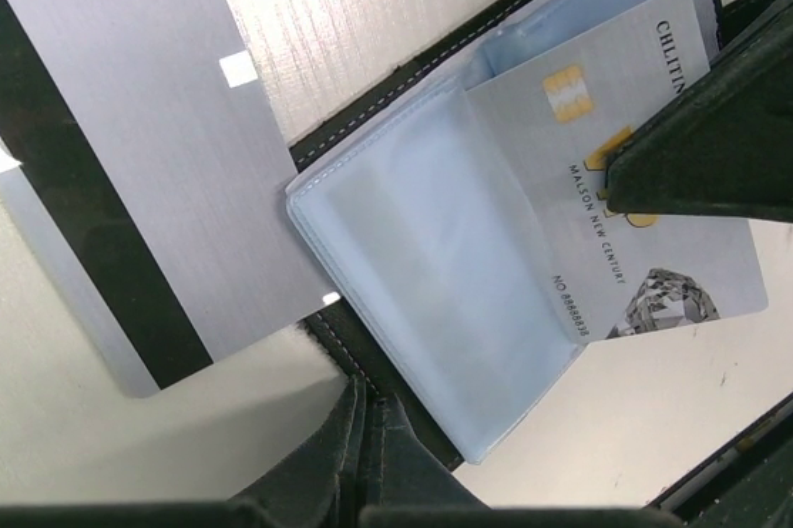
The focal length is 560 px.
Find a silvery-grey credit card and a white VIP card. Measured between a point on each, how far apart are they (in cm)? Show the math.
Silvery-grey credit card: at (110, 108), depth ≈ 10.7 cm
White VIP card: at (635, 272), depth ≈ 14.8 cm
Offset in the image plane ≈ 12.2 cm
Depth offset = 14.8 − 10.7 = 4.1 cm
Straight-line distance = √(offset in the image plane² + depth offset²) = √(12.2² + 4.1²) = 12.9 cm
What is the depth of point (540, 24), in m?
0.136
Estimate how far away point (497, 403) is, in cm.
16.3
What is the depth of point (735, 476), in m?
0.273
